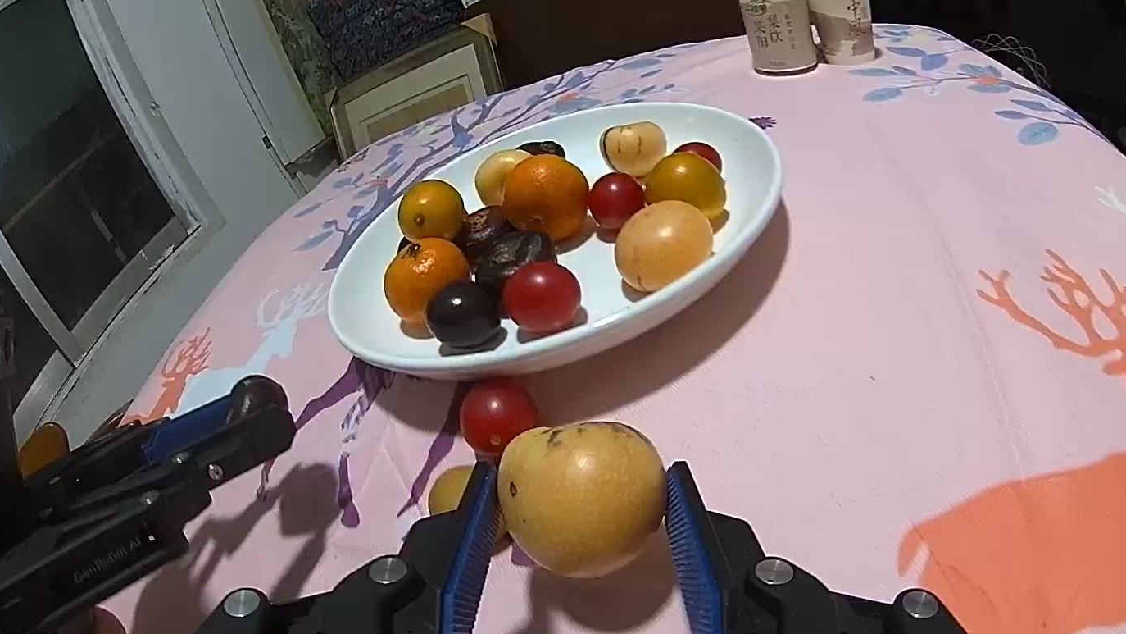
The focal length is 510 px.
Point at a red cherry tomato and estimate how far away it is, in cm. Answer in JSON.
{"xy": [500, 409], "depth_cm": 17.5}
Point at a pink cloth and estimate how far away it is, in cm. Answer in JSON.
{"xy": [842, 398], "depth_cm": 15.6}
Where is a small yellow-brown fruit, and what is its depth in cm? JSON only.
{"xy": [582, 494], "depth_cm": 11.1}
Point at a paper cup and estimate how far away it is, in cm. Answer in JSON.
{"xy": [837, 2], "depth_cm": 33.3}
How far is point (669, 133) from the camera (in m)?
0.308
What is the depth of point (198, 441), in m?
0.134
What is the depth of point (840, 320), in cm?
17.9
